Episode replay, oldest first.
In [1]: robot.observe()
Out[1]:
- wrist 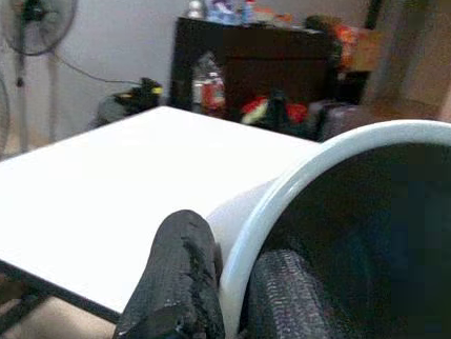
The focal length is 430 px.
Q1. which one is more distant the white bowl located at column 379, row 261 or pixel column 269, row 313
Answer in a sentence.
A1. That would be the white bowl located at column 379, row 261.

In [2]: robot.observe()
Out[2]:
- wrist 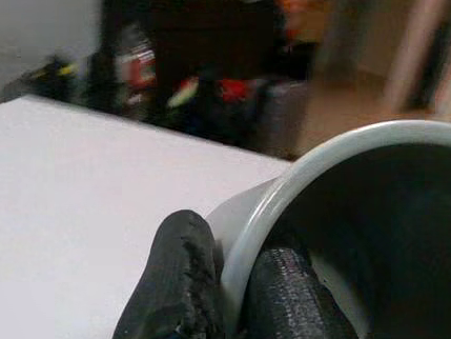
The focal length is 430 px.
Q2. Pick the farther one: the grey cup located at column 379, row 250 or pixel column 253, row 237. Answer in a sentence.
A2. The grey cup located at column 379, row 250 is the more distant one.

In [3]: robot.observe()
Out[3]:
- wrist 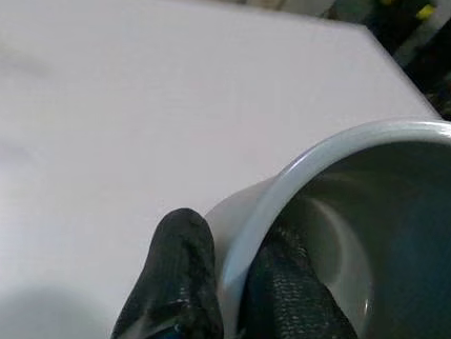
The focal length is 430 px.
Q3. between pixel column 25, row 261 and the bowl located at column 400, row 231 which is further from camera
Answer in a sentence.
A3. My answer is pixel column 25, row 261.

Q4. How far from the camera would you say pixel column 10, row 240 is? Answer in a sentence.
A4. I'd estimate 22.3 cm.

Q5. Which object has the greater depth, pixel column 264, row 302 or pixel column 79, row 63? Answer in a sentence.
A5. My answer is pixel column 79, row 63.

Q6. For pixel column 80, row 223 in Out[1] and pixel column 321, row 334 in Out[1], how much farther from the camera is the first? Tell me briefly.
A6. About 42.3 cm.

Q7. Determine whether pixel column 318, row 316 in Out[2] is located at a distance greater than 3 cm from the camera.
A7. Yes.

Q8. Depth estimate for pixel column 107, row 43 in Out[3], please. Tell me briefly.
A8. 36.5 cm or so.

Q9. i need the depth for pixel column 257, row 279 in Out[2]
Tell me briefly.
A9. Depth: 7.0 cm.

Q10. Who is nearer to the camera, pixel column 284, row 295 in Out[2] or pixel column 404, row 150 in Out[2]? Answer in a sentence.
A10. Pixel column 284, row 295 in Out[2] is in front.

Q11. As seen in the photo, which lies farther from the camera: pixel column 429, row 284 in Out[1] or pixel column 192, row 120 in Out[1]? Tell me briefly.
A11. Probably pixel column 192, row 120 in Out[1].

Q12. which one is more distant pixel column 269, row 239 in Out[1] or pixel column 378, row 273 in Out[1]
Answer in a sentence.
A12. Pixel column 378, row 273 in Out[1] is more distant.

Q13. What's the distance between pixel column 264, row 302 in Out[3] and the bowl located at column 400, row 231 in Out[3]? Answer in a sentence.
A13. It's about 8.1 cm.

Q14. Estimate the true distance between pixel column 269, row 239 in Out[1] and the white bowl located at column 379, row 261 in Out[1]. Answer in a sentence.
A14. My estimate is 6.1 cm.

